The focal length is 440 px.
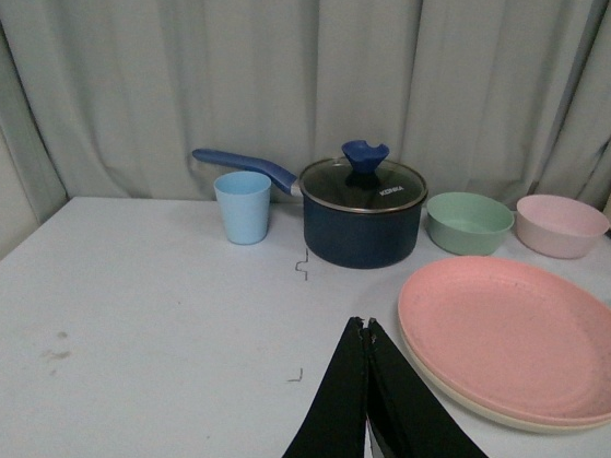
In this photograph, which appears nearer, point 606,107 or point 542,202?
point 606,107

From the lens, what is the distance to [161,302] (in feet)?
1.660

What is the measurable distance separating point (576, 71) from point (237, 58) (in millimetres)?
450

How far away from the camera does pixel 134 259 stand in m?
0.577

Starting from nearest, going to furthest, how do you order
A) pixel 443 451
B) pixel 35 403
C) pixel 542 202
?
pixel 443 451 < pixel 35 403 < pixel 542 202

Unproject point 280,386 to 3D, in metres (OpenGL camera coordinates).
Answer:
(-0.023, -0.145, -0.401)

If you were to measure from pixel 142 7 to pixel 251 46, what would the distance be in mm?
137

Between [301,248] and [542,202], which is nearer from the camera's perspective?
[301,248]

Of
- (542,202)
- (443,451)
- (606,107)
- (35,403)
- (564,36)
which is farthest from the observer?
(542,202)

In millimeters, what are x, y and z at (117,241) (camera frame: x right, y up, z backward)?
(-262, -17, -613)

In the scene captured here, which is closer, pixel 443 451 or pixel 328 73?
pixel 443 451

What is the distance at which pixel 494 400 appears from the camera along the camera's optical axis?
341 millimetres

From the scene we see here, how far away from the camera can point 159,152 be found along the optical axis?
25.38 inches

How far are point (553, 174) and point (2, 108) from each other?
770mm

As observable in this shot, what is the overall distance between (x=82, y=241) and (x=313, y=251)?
324 mm

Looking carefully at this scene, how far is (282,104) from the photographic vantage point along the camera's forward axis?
602mm

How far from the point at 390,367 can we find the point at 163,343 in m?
0.414

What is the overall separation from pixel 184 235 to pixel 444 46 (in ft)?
1.407

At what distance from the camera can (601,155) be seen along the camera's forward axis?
24.73 inches

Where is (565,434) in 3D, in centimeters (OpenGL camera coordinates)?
(21.6, -17.1, -35.5)

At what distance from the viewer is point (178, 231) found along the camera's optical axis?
0.635 meters

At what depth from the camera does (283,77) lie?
1.903ft

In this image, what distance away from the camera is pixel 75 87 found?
1.947ft
